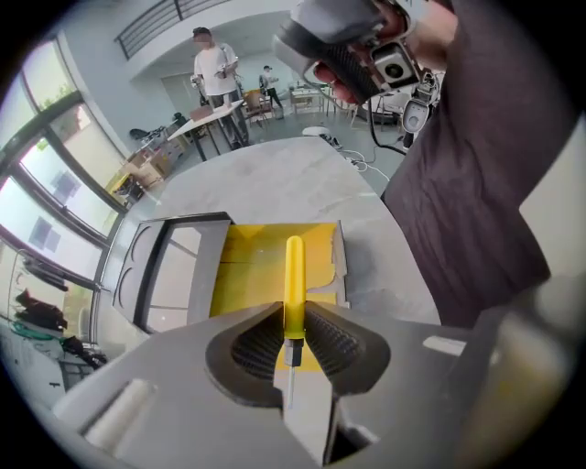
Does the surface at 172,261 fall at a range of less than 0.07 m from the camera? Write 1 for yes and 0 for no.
0
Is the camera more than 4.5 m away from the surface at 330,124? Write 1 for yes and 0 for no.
0
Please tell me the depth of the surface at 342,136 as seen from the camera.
~1.902 m
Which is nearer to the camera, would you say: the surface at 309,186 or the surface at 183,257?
the surface at 183,257
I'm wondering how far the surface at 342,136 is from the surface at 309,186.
~2.301 m
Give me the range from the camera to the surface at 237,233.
~0.230 m
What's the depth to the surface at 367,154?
~1.578 m
